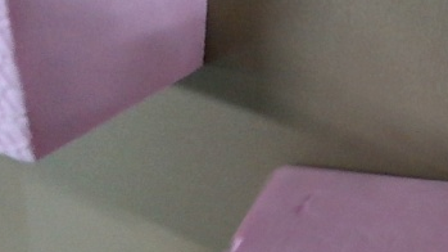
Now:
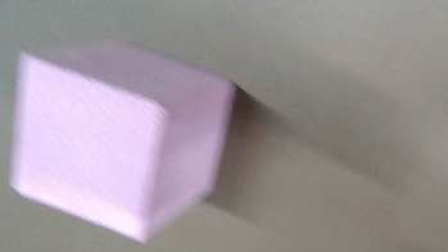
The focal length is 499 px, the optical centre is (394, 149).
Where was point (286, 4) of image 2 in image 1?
out of view
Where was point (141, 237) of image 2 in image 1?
[24, 145]
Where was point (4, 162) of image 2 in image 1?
out of view
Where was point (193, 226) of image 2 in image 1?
[179, 128]
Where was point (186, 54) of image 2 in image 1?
out of view
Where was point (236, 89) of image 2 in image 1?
out of view
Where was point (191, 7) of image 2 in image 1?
out of view
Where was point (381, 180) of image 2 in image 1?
out of view
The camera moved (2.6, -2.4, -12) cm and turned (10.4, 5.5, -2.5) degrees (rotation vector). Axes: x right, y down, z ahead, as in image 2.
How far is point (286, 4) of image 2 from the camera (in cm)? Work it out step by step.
In image 1: out of view, so can't triangulate
Estimated depth ≈ 22.9 cm
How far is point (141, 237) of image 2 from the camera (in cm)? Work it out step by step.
In image 1: (24, 145)
Lens distortion: too large to triangulate
Estimated depth ≈ 20.5 cm
